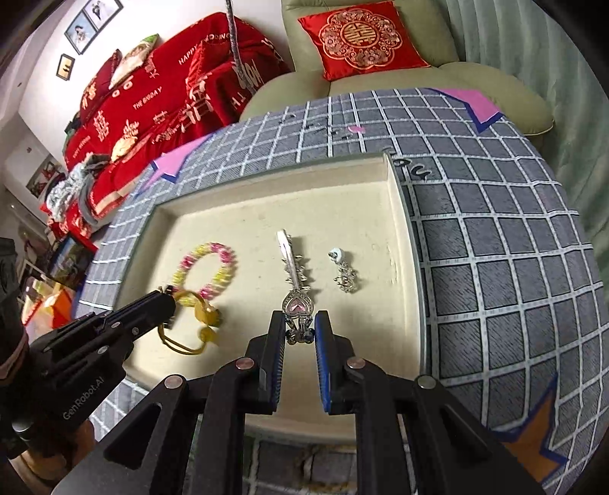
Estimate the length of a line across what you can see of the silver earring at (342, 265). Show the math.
True size ≈ 3.3 cm
Edge pixels: (338, 248), (348, 292)
Size in pixels = sqrt((348 - 338)^2 + (292 - 248)^2) = 45 px
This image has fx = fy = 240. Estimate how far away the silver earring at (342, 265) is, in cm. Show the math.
Distance from the camera = focal length * true size / size in pixels = 240 * 3.3 / 45 = 17.6 cm
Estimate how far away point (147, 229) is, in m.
0.256
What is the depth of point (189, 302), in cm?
19.9
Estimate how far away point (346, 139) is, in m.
0.256
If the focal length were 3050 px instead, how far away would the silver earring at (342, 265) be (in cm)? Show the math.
Distance from the camera = focal length * true size / size in pixels = 3050 * 3.3 / 45 = 223.7 cm
